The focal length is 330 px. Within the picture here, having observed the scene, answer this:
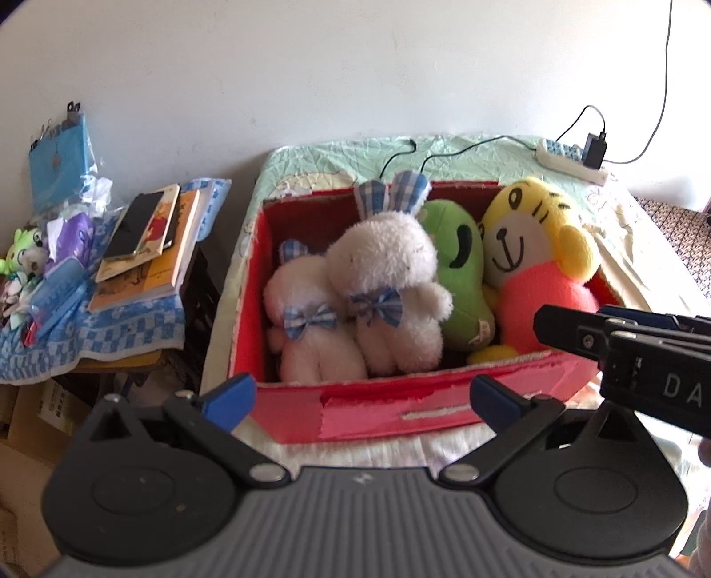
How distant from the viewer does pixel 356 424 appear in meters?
0.232

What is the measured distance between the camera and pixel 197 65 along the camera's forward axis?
47.0 cm

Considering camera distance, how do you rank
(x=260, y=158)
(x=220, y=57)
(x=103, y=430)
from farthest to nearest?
(x=260, y=158), (x=220, y=57), (x=103, y=430)

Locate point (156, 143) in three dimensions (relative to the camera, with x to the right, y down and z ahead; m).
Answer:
(-0.473, -0.342, 0.577)

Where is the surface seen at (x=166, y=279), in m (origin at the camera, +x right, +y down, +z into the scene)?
(-0.283, -0.023, 0.408)

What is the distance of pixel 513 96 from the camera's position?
573 millimetres

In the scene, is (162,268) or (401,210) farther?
(162,268)

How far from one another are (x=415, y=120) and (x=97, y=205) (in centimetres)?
73.6

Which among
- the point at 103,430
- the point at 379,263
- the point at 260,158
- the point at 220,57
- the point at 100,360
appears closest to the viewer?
the point at 103,430

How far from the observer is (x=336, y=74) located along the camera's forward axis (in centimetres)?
53.7

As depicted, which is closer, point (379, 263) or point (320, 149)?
point (379, 263)

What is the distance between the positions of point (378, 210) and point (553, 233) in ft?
0.468

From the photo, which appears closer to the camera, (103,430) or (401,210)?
(103,430)

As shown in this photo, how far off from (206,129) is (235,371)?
62.3cm

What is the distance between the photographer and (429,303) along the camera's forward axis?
0.220 metres

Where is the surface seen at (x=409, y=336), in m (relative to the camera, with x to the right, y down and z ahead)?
(0.030, 0.028, 0.226)

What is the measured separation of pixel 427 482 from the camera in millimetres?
58

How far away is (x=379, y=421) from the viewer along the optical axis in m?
0.232

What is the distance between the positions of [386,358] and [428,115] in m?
0.584

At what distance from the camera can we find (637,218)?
0.473 m

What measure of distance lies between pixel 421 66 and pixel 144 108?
59.2 centimetres

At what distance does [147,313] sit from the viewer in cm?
38.8

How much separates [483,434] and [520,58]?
695 millimetres
